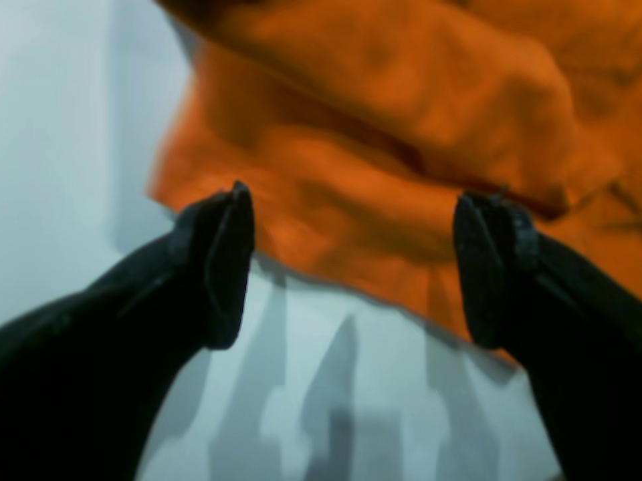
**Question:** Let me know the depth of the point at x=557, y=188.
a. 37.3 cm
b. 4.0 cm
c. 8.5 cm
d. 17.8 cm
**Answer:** d

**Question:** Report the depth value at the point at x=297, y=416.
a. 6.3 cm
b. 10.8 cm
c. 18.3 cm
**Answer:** c

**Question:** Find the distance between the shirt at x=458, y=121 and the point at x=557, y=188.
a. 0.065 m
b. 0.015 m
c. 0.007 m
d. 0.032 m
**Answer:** a

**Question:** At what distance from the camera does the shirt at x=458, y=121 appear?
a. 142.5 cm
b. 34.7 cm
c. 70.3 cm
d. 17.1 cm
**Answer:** d

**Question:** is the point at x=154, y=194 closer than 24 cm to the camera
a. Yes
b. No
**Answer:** a

